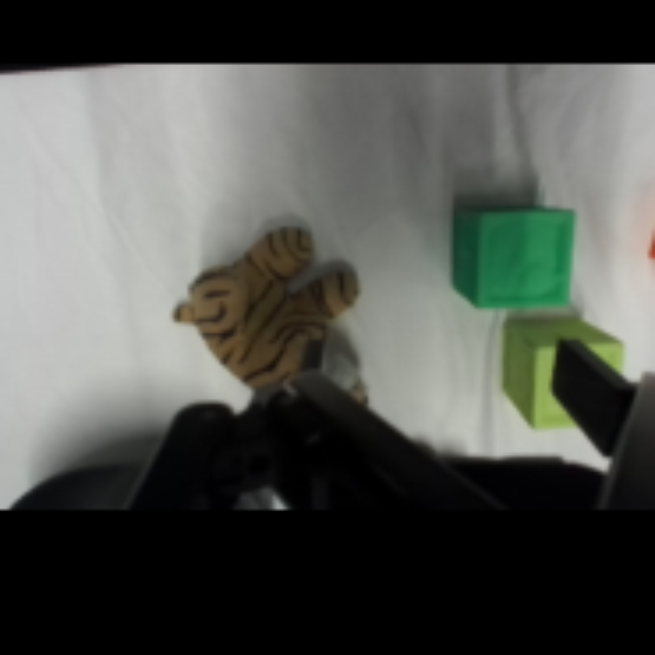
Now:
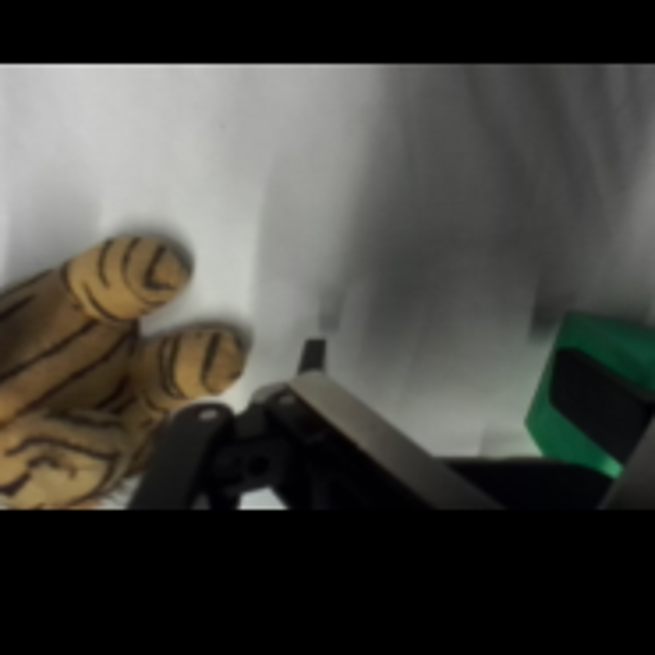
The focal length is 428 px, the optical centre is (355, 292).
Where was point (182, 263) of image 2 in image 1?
[309, 237]
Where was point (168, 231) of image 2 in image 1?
[295, 222]
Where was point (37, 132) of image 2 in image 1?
[211, 184]
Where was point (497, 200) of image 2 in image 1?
[478, 151]
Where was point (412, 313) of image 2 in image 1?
[447, 231]
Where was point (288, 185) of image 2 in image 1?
[359, 175]
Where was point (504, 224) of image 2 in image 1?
[486, 164]
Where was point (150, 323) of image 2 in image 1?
[295, 281]
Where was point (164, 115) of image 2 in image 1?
[281, 155]
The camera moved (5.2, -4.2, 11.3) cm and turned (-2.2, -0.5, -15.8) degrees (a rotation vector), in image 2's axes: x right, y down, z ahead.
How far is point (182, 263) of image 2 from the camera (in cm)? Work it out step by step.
In image 1: (309, 237)
Lens distortion: small
With the camera's turn undone = (309, 237) rotated by (2.2, 0.5, 15.8) degrees = (332, 210)
Shift in x = 332 - 182 = 150 px
Pixels from centre = 332 - 355 = -23 px
Depth = (focal length * move right - pixels from centre * move ahead) / shift = (428 * 5.2 - (-23) * 11.3) / 150 = (2225.6 - (-259.9)) / 150 = 2485.5 / 150 = 16.6 cm
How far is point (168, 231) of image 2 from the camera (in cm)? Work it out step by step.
In image 1: (295, 222)
Lens distortion: small
With the camera's turn undone = (295, 222) rotated by (2.2, 0.5, 15.8) degrees = (322, 192)
Shift in x = 322 - 168 = 154 px
Pixels from centre = 322 - 355 = -33 px
Depth = (focal length * move right - pixels from centre * move ahead) / shift = (428 * 5.2 - (-33) * 11.3) / 154 = (2225.6 - (-372.9)) / 154 = 2598.5 / 154 = 16.9 cm
